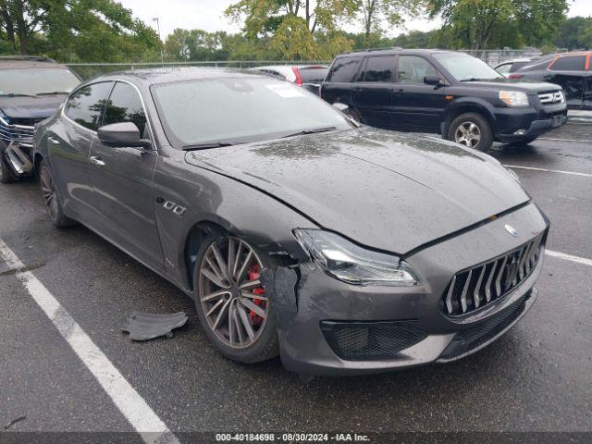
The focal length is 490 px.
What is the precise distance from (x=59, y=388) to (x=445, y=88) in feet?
24.6

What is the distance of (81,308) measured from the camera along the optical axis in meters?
3.46

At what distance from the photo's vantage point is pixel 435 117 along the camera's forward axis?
8484 millimetres

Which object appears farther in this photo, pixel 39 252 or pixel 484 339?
pixel 39 252

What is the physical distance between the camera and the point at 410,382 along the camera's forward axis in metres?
2.52

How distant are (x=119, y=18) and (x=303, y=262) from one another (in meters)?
20.5

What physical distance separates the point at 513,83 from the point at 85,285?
725cm

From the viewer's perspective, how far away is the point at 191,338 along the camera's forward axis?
9.93 feet

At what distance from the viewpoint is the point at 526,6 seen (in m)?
44.6

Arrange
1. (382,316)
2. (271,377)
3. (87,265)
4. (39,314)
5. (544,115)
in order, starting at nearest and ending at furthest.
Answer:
(382,316)
(271,377)
(39,314)
(87,265)
(544,115)

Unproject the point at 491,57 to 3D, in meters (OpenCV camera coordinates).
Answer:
(10.13, -8.50, 25.33)

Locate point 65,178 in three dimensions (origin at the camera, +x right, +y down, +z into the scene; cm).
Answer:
(-215, -41, 455)

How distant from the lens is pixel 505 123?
7742 mm

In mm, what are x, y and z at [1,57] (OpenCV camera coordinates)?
(-5590, -3115, 9281)

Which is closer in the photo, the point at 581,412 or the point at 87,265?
the point at 581,412

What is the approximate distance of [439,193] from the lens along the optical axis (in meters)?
2.55

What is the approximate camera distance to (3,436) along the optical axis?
2.25 metres

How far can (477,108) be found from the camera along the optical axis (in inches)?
315

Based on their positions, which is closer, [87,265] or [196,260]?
[196,260]

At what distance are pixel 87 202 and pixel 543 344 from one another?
3.58 meters

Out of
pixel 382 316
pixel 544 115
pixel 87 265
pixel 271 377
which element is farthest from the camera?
pixel 544 115

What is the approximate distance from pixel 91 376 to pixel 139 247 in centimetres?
103

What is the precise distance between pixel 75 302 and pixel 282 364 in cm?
186
